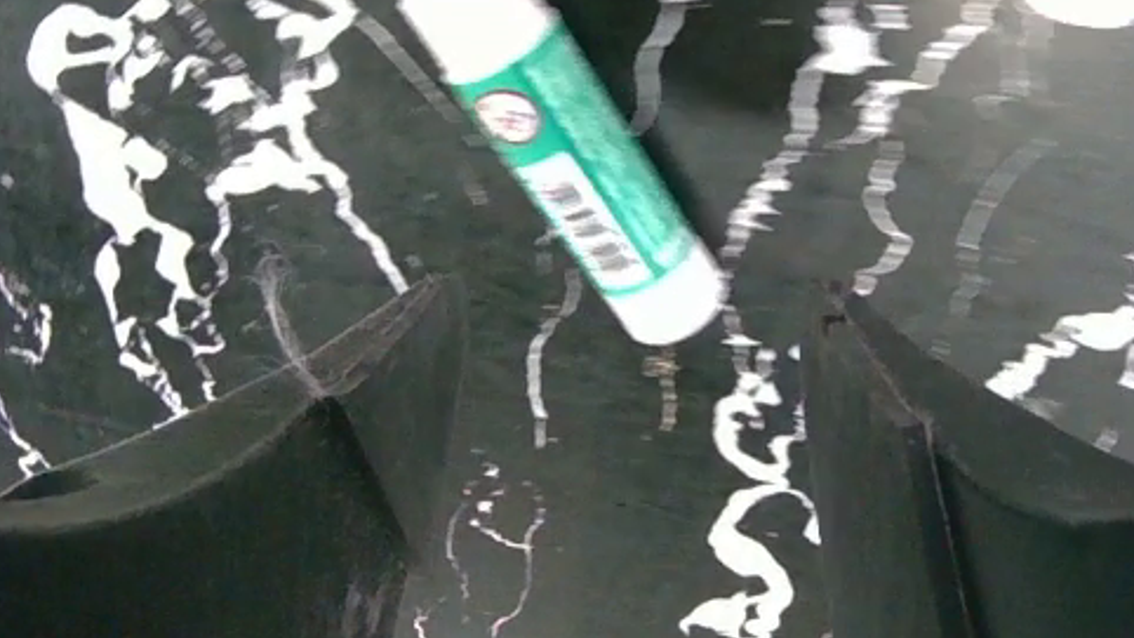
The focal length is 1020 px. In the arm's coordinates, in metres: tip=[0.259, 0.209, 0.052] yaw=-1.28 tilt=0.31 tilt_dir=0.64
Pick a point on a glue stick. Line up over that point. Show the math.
Glue stick: at (521, 78)
Going straight down, the gripper lands at: (648, 194)
Error right in the image ≈ -0.018 m
Error up in the image ≈ 0.023 m
Image right, in the arm's axes = (cos(yaw), sin(yaw)) = (cos(-1.28), sin(-1.28)) = (0.287, -0.958)
Image up, in the arm's axes = (-sin(yaw), cos(yaw)) = (0.958, 0.287)
Move = error right · image right + error up · image up = -0.018 · (0.287, -0.958) + 0.023 · (0.958, 0.287) = (0.017, 0.024) m
Goal = tip + move = (0.259, 0.209) + (0.017, 0.024) = (0.276, 0.233) m
Distance to move = √(0.017² + 0.024²) = 0.029 m
Already lined up (within 0.02 m)? 0.029 ≥ 0.02, so no
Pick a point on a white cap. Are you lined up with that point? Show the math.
White cap: at (481, 15)
Going straight down, the gripper lands at: (648, 194)
Error right in the image ≈ -0.024 m
Error up in the image ≈ 0.033 m
Image right, in the arm's axes = (cos(yaw), sin(yaw)) = (cos(-1.28), sin(-1.28)) = (0.287, -0.958)
Image up, in the arm's axes = (-sin(yaw), cos(yaw)) = (0.958, 0.287)
Move = error right · image right + error up · image up = -0.024 · (0.287, -0.958) + 0.033 · (0.958, 0.287) = (0.025, 0.032) m
Goal = tip + move = (0.259, 0.209) + (0.025, 0.032) = (0.284, 0.241) m
Distance to move = √(0.025² + 0.032²) = 0.041 m
Lined up (within 0.02 m)? 0.041 ≥ 0.02, so no
